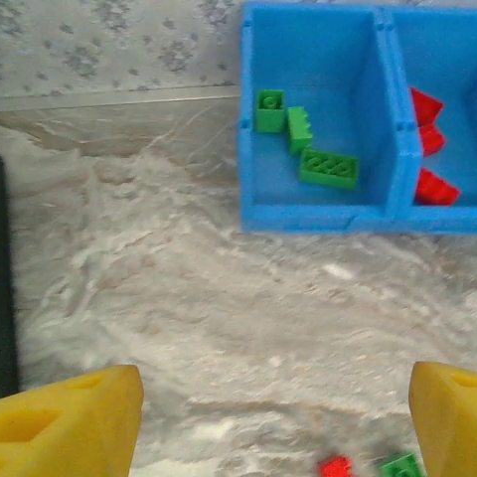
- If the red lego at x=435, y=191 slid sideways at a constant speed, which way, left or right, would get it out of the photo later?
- left
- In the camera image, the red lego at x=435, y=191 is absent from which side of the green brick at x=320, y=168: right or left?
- left
